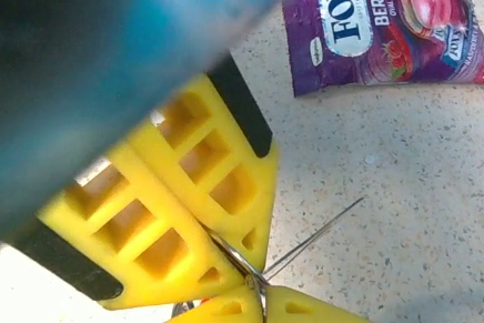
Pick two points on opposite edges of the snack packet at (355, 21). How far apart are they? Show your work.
True size: about 15.0 cm
Endpoints: (286, 24), (474, 16)
Size in the image = sqrt((474 - 286)^2 + (24 - 16)^2) = 188 px
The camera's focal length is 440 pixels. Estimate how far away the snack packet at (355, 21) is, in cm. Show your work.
Distance = focal length * true size / size in the image = 440 * 15.0 / 188 = 35.1 cm
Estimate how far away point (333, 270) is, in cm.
28.1
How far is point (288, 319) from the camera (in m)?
0.074
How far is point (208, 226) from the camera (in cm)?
9.5
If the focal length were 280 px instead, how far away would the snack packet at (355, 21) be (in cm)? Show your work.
Distance = focal length * true size / size in the image = 280 * 15.0 / 188 = 22.3 cm
